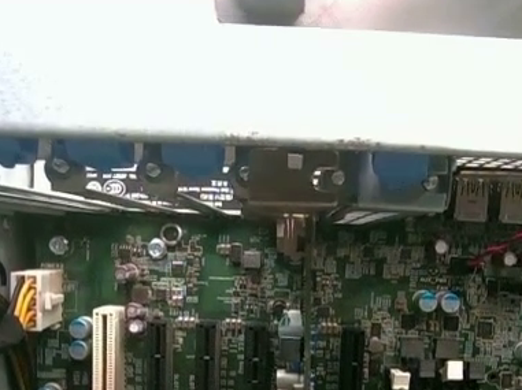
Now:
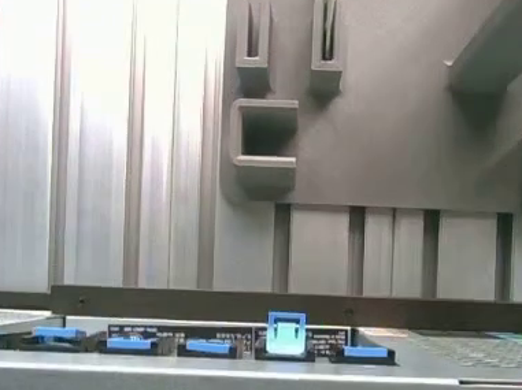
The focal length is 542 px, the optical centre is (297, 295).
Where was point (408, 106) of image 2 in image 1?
out of view
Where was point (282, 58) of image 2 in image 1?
out of view
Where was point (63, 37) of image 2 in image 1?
out of view
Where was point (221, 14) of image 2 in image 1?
out of view
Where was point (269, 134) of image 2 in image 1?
out of view
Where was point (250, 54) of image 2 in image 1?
out of view
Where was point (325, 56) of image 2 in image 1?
out of view
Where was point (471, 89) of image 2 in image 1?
out of view
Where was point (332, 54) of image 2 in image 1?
out of view
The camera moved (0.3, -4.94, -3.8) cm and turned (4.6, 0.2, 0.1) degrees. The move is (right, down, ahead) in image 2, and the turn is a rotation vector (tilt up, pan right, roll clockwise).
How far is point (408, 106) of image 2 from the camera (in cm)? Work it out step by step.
Match in image 1: out of view, so can't triangulate
Depth by eye ≈ 28.2 cm
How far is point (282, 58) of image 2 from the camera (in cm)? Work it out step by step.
Match in image 1: out of view, so can't triangulate
Depth by eye ≈ 27.9 cm
